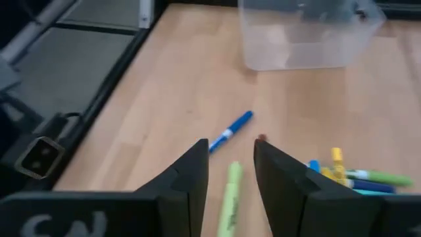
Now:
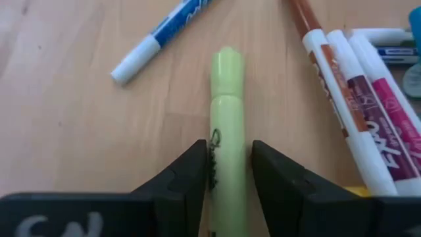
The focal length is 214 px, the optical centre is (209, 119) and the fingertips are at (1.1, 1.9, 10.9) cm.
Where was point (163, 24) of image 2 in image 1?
[213, 143]
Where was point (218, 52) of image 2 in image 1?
[231, 163]
